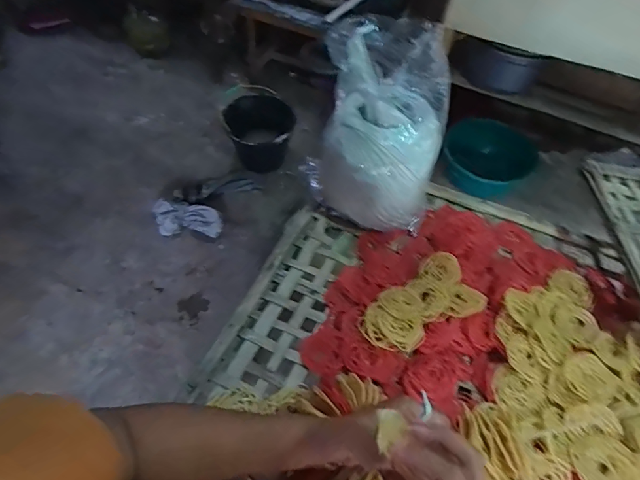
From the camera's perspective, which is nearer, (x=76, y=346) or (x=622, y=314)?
(x=622, y=314)

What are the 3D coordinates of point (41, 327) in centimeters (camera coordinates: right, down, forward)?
(-106.1, 33.5, 156.8)

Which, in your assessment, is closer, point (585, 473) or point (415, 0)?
point (585, 473)

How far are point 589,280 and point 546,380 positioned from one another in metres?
0.23

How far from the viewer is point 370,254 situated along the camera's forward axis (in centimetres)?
68.2

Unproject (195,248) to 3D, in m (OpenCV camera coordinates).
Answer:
(-0.548, 0.036, 1.811)

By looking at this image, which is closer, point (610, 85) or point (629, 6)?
point (629, 6)

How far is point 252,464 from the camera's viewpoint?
386mm

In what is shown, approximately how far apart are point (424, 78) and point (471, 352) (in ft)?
1.29

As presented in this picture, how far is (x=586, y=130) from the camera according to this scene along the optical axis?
6.232 ft

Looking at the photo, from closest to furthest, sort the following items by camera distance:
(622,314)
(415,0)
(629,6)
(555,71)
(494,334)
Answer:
(494,334) → (622,314) → (629,6) → (555,71) → (415,0)

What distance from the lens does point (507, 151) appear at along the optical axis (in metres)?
1.98

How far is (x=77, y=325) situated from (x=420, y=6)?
2.19 meters

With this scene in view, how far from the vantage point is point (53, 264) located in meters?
1.79

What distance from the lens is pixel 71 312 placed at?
1.60 metres

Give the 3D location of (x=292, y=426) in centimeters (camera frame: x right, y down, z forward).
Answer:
(-2.7, 18.1, 39.8)

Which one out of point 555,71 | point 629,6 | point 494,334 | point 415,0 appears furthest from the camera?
point 415,0

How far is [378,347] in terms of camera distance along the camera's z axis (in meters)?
0.56

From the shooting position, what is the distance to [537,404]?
535 mm

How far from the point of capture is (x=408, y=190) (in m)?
0.61

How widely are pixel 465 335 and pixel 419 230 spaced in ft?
0.66

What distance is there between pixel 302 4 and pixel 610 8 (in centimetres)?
127.6

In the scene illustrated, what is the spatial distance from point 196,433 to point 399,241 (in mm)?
432
